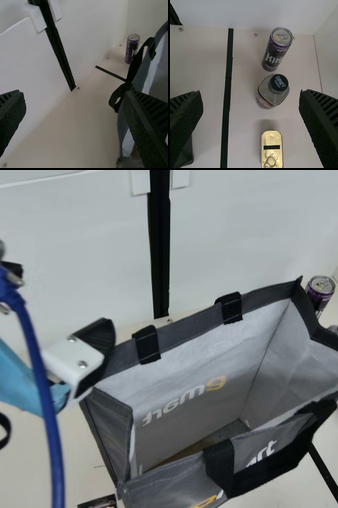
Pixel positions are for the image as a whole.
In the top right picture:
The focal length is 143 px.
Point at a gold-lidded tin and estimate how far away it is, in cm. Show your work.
Position in the image: (271, 150)
Edge pixels: (260, 151), (282, 151)
Size in pixels = 282 − 260 = 22 px
Actual size ≈ 5.6 cm
Distance from the camera = focal length × actual size / size in pixels = 143 × 5.6 / 22 = 36.4 cm
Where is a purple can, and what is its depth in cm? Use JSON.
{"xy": [276, 49], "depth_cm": 34.9}
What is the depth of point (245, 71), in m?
0.464
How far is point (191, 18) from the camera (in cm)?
45.9
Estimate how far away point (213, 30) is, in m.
0.494
